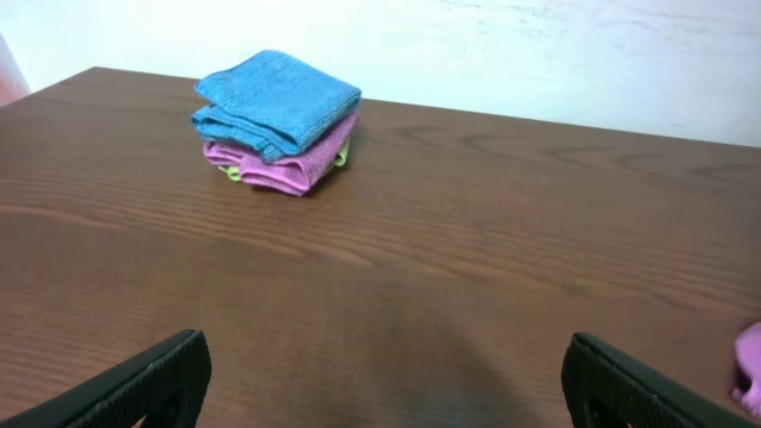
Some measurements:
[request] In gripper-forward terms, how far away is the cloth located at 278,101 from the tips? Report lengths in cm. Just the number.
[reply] 31.6
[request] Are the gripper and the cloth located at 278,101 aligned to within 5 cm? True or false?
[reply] False
